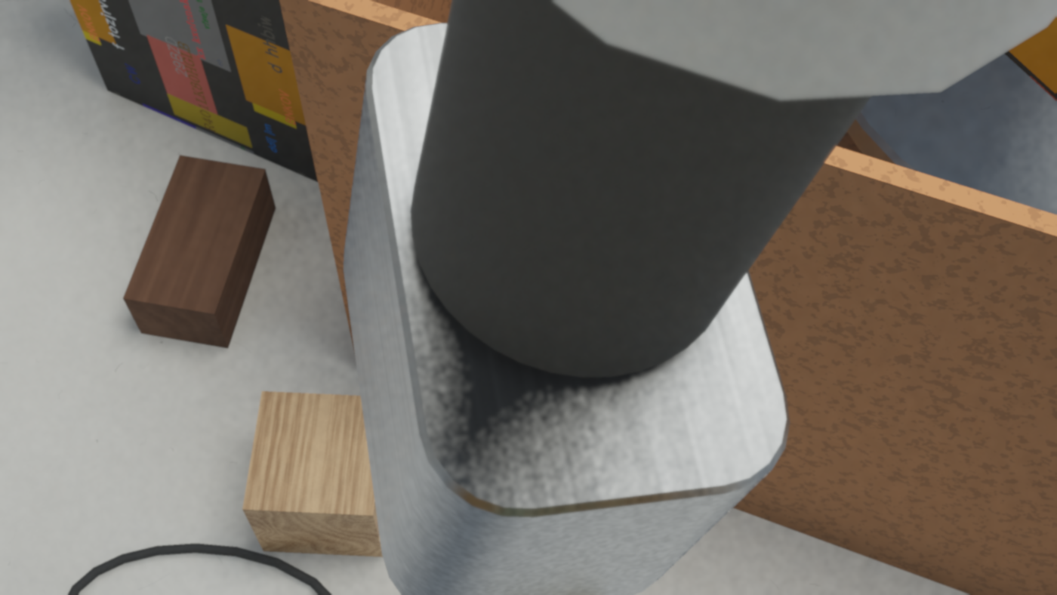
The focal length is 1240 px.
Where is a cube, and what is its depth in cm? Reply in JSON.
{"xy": [312, 476], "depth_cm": 44.0}
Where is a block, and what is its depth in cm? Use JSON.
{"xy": [201, 251], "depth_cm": 50.5}
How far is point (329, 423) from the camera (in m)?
0.45
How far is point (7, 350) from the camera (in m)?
0.51
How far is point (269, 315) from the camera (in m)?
0.52
